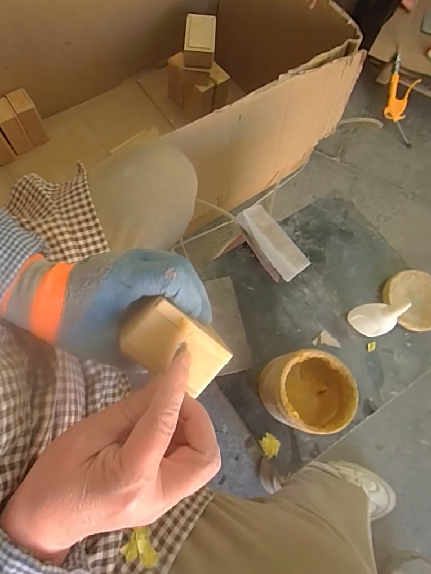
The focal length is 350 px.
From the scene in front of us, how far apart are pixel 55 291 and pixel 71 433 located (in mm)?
97

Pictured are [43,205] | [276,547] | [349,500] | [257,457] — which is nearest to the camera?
[276,547]

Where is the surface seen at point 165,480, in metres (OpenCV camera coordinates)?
(-0.031, 0.118, 0.224)

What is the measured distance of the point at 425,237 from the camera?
0.98 m

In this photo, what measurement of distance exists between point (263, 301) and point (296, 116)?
1.602ft

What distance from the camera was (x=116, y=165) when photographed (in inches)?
18.18

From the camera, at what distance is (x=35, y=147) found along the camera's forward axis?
35.77 inches

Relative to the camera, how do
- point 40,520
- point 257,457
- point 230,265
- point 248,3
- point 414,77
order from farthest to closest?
point 414,77 → point 248,3 → point 257,457 → point 230,265 → point 40,520

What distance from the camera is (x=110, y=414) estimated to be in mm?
233

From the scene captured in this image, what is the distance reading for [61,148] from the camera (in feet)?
3.08

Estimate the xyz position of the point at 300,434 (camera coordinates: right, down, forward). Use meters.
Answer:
(0.102, 0.179, 0.454)

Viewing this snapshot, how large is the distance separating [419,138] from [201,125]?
0.81 metres

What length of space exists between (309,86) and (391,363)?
0.55 m

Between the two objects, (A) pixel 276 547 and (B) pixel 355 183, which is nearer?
(A) pixel 276 547

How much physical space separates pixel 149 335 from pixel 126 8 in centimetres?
98.4

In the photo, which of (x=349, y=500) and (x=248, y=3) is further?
(x=248, y=3)

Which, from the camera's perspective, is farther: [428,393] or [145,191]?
[428,393]

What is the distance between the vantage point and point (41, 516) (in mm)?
210

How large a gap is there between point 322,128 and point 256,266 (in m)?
0.53

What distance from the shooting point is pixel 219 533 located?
14.19 inches

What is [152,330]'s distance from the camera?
256 mm

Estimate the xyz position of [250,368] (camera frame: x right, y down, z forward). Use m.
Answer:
(0.044, 0.103, 0.468)

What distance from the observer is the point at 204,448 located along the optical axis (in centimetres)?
23.2
